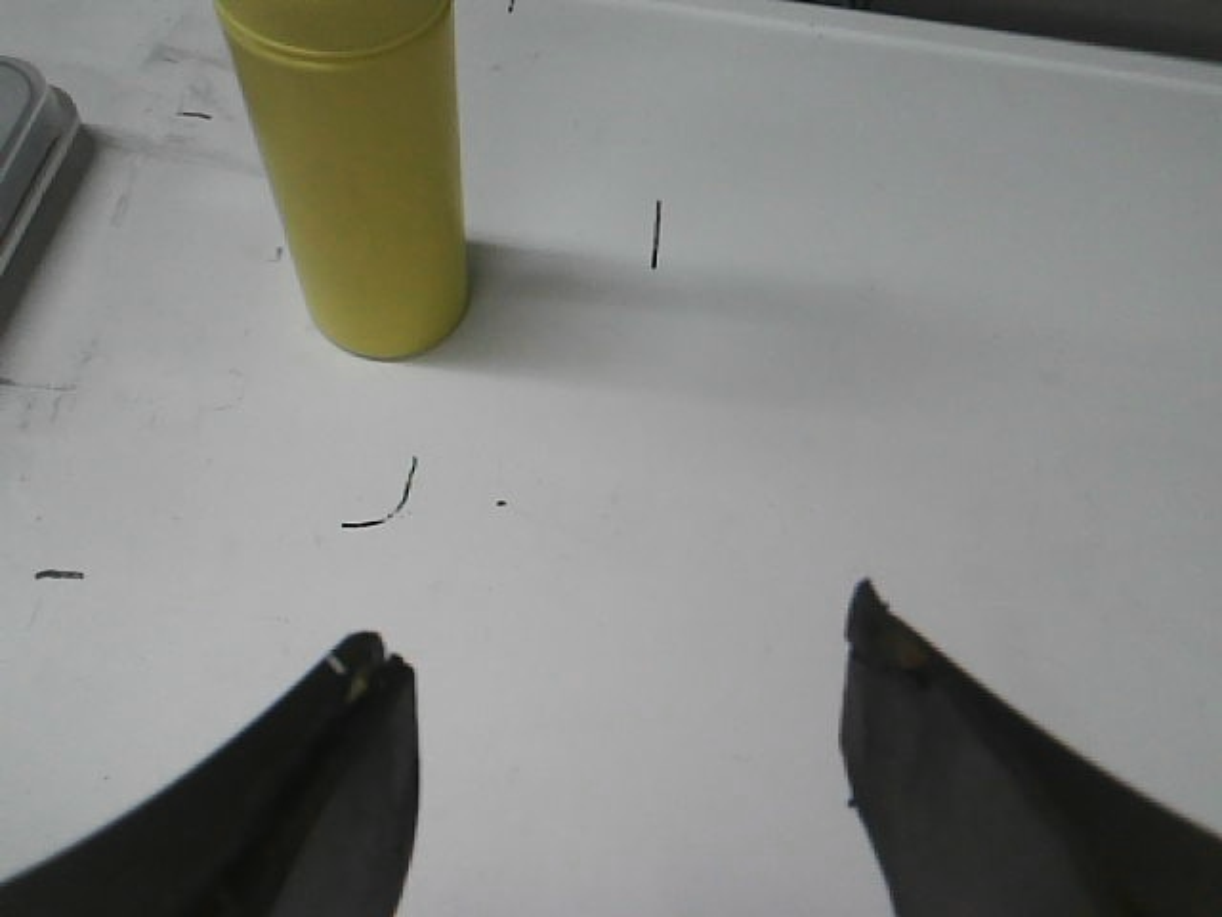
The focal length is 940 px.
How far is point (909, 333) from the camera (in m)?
0.398
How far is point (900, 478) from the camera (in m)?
0.364
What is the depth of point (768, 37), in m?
0.480
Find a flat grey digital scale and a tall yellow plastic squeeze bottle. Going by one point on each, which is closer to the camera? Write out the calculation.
Flat grey digital scale: pixel (29, 163), depth: about 36.0 cm
Tall yellow plastic squeeze bottle: pixel (348, 170), depth: about 27.8 cm
Comparison: 27.8 < 36.0
Closer: tall yellow plastic squeeze bottle
